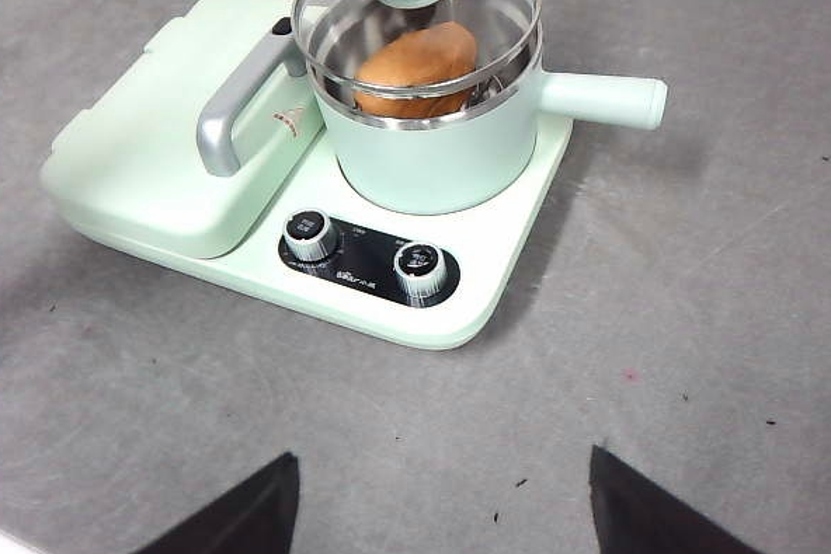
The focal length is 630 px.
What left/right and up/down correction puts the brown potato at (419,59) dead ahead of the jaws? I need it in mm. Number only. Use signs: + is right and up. [-14, 81]
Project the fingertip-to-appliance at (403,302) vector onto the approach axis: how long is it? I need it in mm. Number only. 287
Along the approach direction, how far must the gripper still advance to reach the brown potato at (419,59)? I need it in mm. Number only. 344
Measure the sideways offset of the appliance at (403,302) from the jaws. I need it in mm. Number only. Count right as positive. -25
